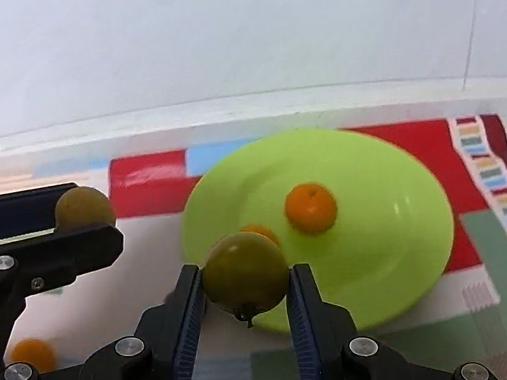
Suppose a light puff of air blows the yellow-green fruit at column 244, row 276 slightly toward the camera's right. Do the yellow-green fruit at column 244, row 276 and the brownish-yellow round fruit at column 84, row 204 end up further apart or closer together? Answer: further apart
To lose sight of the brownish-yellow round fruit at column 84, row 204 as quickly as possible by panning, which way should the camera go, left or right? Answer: right
